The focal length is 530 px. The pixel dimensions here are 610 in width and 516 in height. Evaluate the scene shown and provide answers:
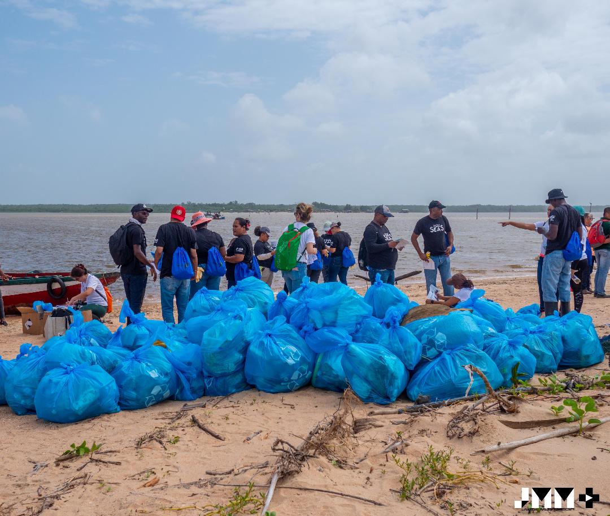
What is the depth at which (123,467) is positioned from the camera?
3.03 metres

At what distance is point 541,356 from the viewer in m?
4.56

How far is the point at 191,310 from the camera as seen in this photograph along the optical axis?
17.2 feet

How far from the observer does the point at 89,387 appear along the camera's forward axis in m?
3.82

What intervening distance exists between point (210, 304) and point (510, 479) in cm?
329

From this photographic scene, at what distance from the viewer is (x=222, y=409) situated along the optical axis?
3.92 m

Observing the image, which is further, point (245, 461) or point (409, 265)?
point (409, 265)

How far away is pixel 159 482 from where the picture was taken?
2.82m

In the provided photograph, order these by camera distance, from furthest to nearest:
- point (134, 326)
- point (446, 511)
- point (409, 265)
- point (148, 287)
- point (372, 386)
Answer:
1. point (409, 265)
2. point (148, 287)
3. point (134, 326)
4. point (372, 386)
5. point (446, 511)

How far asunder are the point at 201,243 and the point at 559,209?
4.32 metres

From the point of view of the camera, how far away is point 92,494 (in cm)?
272

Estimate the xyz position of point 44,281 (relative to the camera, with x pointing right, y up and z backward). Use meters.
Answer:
(-4.89, -0.45, -10.04)

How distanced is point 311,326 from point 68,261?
19.7m

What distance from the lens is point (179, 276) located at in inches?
243

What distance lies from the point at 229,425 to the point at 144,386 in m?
0.85

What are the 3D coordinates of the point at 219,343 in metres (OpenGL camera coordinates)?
(-0.67, -0.66, -4.15)

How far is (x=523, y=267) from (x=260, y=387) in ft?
58.2

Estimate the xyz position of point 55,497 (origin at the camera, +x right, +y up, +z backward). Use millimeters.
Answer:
(-1271, -1215, -2715)

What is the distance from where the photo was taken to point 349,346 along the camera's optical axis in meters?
3.90

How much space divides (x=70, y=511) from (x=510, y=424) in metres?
2.49

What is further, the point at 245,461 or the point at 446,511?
the point at 245,461

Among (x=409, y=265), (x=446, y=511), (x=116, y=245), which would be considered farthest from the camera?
(x=409, y=265)

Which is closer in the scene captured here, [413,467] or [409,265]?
[413,467]
